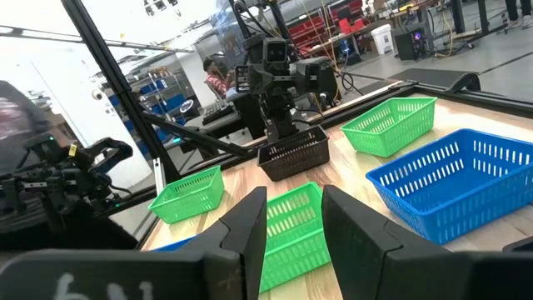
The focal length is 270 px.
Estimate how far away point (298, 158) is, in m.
0.56
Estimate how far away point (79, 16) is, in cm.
62.7
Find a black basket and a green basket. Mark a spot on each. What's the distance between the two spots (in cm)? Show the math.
Black basket: pixel (289, 157), depth: about 55.5 cm
Green basket: pixel (398, 126), depth: about 47.6 cm
Gap across the image: about 19.6 cm
Depth gap = 55.5 - 47.6 = 7.9 cm
Straight-line distance = sqrt(gap across the image^2 + depth gap^2) = sqrt(19.6^2 + 7.9^2) = 21.1 cm
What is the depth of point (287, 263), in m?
0.31
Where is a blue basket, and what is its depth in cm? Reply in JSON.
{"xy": [458, 182], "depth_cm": 34.7}
